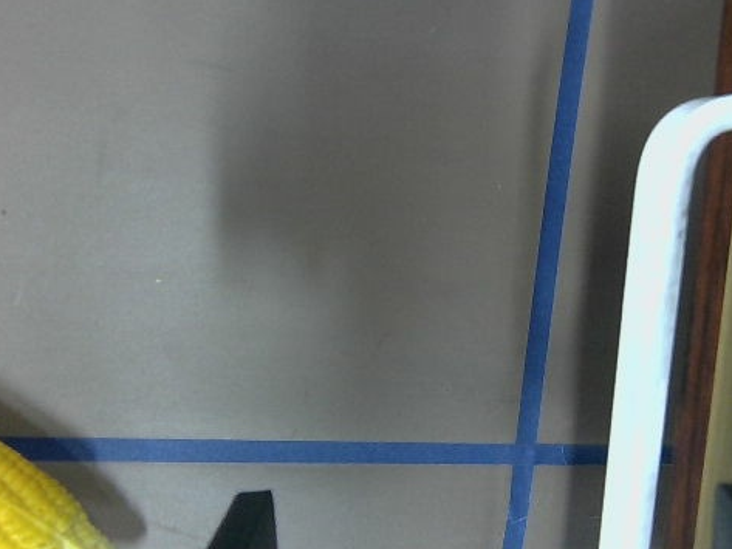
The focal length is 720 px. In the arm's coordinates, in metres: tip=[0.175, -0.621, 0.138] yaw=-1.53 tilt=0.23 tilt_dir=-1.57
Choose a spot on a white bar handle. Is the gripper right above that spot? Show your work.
White bar handle: at (681, 135)
Spot straight below the gripper: (384, 341)
Gap right in the image ≈ 0.041 m
Gap up in the image ≈ 0.080 m
Image right, in the arm's axes = (cos(yaw), sin(yaw)) = (cos(-1.53), sin(-1.53)) = (0.041, -0.999)
Image up, in the arm's axes = (-sin(yaw), cos(yaw)) = (0.999, 0.041)
Move = gap right * image right + gap up * image up = 0.041 * (0.041, -0.999) + 0.080 * (0.999, 0.041) = (0.082, -0.038) m
New position = tip + move = (0.175, -0.621) + (0.082, -0.038) = (0.257, -0.659) m
Length of the move = sqrt(0.082^2 + (-0.038)^2) = 0.090 m
Lined up (within 0.02 m)? 0.090 >= 0.02, so no
